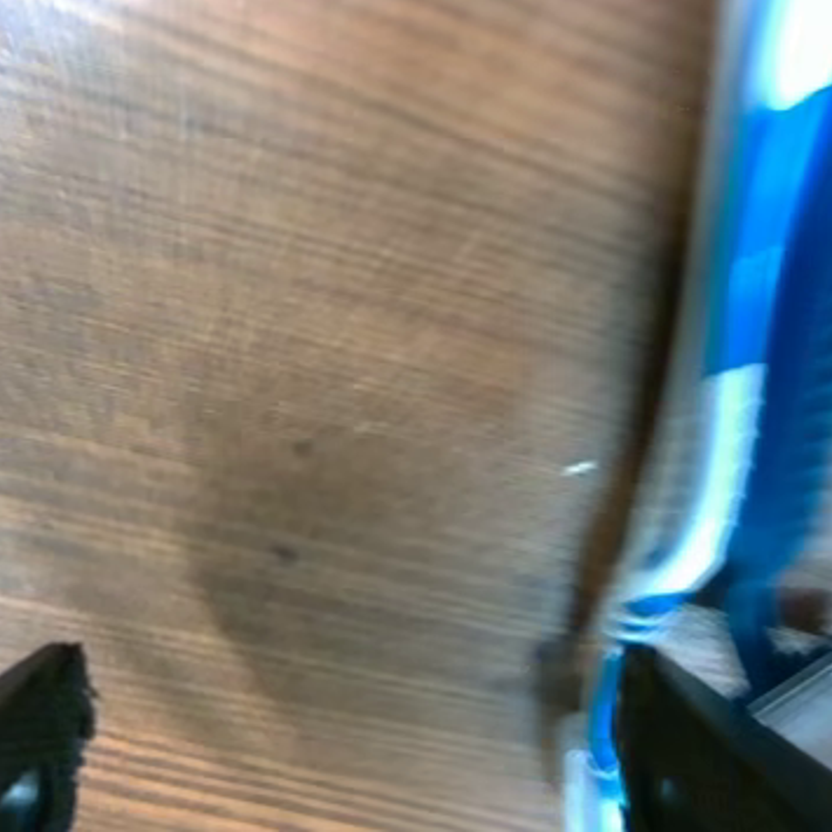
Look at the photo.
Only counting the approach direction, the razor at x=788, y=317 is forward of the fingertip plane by 0.021 metres.
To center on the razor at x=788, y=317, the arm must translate right.
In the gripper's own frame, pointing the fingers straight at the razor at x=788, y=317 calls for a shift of 0.056 metres to the right and 0.041 metres up.
